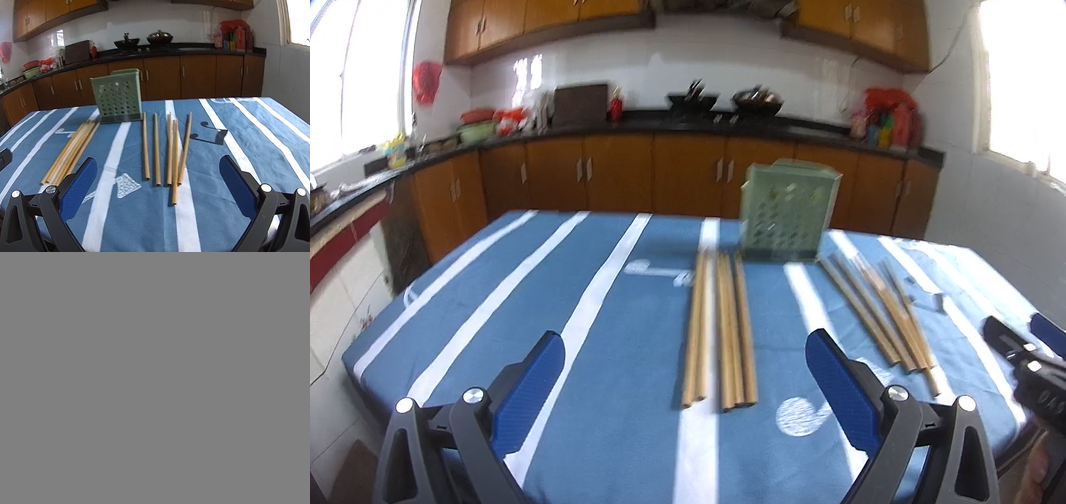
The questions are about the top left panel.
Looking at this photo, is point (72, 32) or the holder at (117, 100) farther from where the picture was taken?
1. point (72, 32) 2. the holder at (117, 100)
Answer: 1. point (72, 32)
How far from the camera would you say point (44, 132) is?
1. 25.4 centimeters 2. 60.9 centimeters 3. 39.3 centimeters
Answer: 3. 39.3 centimeters
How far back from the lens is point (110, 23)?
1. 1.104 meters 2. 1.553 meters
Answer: 2. 1.553 meters
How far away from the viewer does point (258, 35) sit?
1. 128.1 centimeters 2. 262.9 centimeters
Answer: 1. 128.1 centimeters
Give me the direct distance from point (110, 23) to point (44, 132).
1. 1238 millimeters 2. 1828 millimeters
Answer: 2. 1828 millimeters
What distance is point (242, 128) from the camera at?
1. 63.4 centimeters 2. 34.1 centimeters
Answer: 2. 34.1 centimeters
